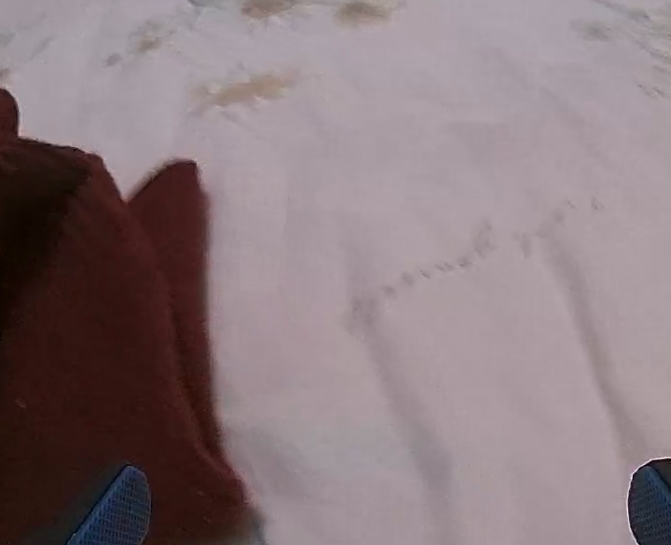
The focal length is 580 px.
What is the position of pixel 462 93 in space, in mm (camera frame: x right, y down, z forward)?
(76, -111, 336)

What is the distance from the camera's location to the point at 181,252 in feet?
0.936

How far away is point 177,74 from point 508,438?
1.252 ft

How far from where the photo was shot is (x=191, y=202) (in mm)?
307

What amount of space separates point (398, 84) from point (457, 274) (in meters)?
0.161

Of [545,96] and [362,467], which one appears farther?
[545,96]

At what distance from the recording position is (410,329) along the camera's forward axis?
0.240m

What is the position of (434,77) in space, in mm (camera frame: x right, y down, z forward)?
(62, -126, 353)

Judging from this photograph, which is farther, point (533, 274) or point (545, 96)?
point (545, 96)

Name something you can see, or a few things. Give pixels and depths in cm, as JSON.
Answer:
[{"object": "pale floral bedcover", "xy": [499, 219], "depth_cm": 26.6}]

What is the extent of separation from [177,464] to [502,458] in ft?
0.403

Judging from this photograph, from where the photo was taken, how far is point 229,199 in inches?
12.64

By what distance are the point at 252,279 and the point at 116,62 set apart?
344mm

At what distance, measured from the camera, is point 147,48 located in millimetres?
497

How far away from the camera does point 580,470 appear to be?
185 mm

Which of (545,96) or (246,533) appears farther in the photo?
(545,96)

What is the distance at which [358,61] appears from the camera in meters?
0.386

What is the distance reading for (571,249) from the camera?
0.246m
